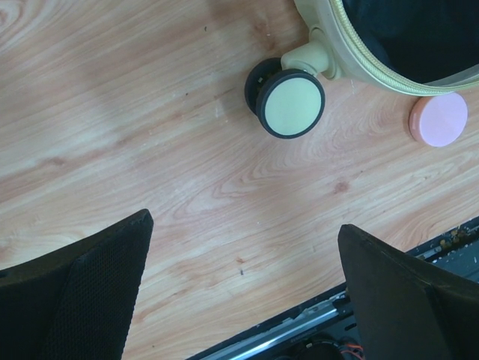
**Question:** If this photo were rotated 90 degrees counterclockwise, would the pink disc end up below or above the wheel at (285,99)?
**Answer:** above

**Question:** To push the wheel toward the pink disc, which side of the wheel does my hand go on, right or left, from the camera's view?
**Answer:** left

